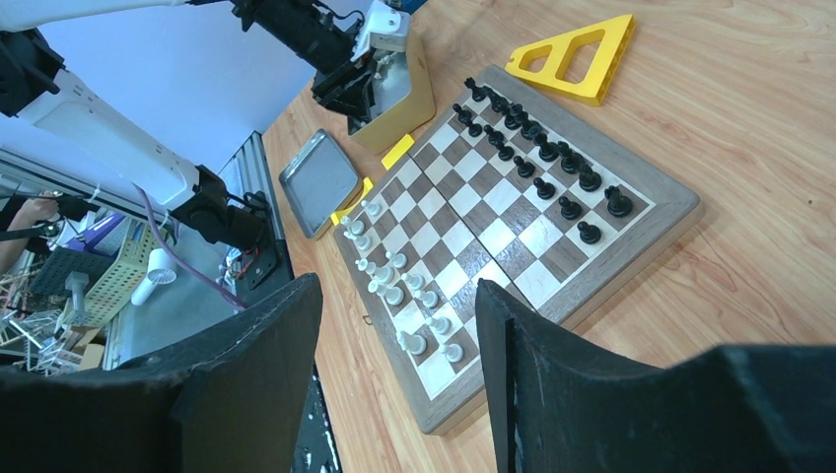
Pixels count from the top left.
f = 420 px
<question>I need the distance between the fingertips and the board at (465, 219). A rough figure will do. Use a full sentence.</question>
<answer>The distance separating the board at (465, 219) from the fingertips is 28 centimeters.</answer>
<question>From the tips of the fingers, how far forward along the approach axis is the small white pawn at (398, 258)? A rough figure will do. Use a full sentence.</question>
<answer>Only counting the approach direction, the small white pawn at (398, 258) is forward of the fingertip plane by 19 centimeters.</answer>
